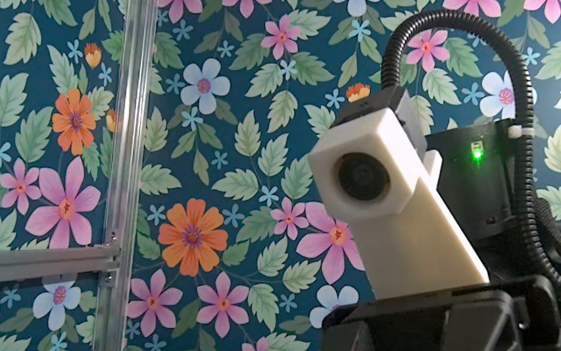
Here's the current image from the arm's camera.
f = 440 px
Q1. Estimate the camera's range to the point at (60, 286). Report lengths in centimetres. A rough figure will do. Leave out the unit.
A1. 69

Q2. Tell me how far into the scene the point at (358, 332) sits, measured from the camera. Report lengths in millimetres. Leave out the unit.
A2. 172

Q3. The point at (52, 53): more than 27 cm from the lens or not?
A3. Yes

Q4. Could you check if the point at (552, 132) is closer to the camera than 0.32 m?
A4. No

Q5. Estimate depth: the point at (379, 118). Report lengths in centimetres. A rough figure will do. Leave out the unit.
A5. 16

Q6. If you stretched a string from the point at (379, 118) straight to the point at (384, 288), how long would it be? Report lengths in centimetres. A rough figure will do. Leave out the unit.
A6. 8

